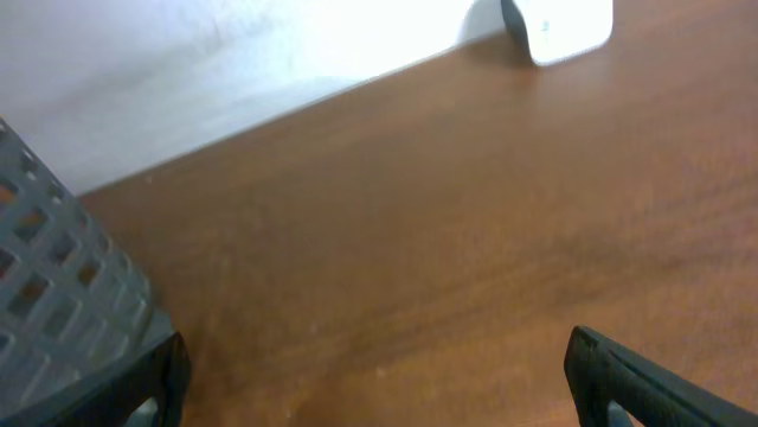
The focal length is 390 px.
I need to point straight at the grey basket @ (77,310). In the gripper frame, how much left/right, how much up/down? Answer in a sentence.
It's 19 cm to the left and 9 cm down in the gripper's frame.
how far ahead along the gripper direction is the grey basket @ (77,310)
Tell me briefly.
Approx. 12 cm.
